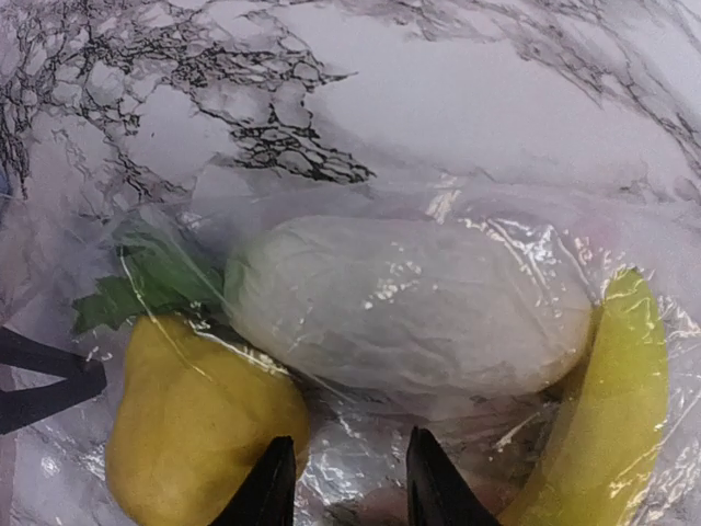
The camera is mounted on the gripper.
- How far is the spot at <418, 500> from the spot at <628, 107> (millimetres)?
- ~192 millimeters.
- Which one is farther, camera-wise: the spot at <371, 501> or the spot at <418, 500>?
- The spot at <371, 501>.
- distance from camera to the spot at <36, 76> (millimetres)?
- ~176 millimeters.
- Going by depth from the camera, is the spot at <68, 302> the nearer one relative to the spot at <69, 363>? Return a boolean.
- False
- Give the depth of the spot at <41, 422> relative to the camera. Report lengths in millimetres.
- ~155 millimeters.
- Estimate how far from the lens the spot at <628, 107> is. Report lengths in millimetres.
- ~139 millimeters.
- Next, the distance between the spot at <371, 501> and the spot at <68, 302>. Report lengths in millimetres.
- ~174 millimeters.
